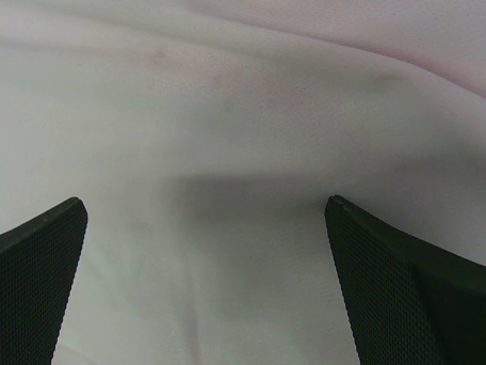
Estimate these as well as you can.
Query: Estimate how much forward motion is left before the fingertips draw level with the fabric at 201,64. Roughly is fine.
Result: about 5cm
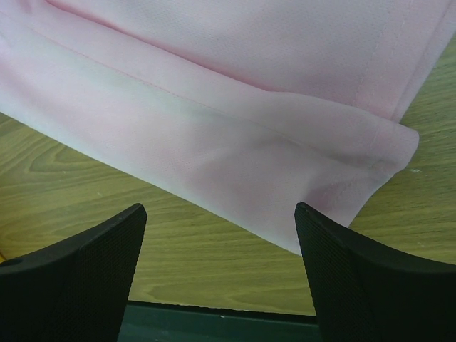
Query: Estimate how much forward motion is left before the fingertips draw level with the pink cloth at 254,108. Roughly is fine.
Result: about 4cm
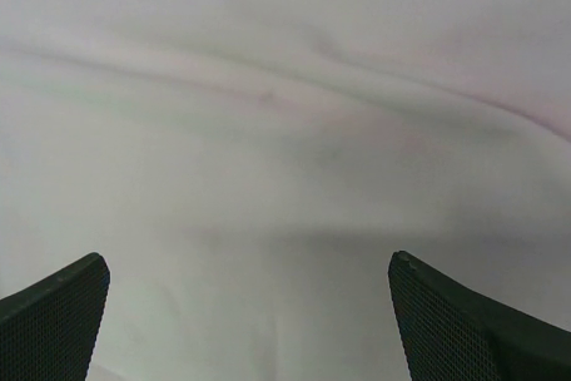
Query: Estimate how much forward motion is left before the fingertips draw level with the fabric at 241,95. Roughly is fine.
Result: about 8cm
